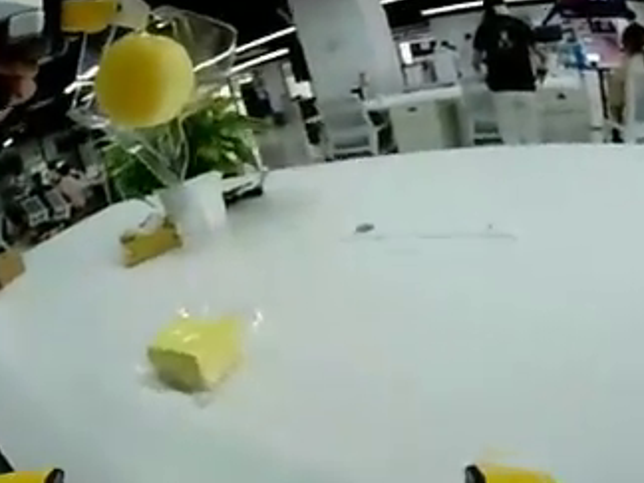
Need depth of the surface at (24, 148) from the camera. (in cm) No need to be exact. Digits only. 466
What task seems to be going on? A gripper seems to be handling or picking up small objects at a table.
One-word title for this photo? Workspace
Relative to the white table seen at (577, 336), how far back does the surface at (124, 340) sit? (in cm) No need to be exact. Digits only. 20
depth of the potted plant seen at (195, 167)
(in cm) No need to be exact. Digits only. 89
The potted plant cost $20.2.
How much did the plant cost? The plant cost $20.2.
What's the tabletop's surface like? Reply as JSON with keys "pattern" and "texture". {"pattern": "plain", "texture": "smooth"}
